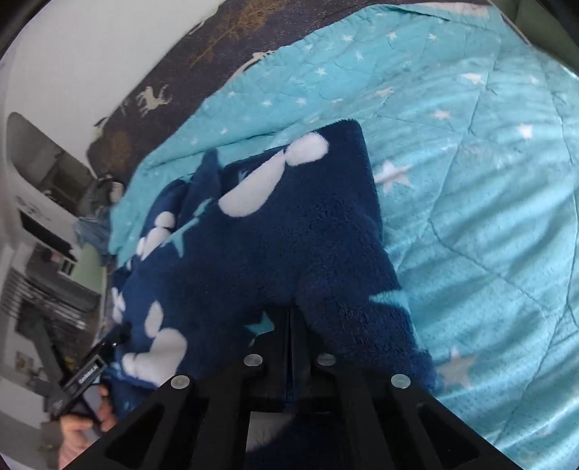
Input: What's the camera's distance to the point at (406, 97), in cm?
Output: Approximately 18.3 centimetres
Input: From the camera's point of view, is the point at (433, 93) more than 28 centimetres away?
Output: Nope
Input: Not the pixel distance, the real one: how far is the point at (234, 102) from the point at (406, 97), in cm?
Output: Approximately 46.2 centimetres
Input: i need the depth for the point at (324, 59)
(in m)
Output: Approximately 0.405 metres
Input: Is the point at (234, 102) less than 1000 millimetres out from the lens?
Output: Yep
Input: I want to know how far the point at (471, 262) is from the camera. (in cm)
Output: Approximately 8.6 centimetres
